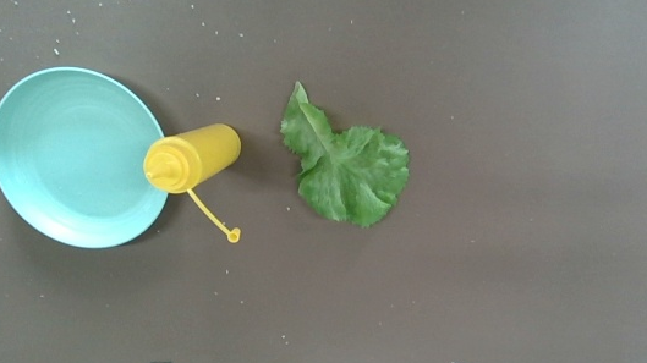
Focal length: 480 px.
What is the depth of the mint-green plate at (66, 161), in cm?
53.1
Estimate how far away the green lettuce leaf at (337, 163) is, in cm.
53.0
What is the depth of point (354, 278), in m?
0.566
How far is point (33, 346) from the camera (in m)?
0.603
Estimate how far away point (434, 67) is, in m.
0.499
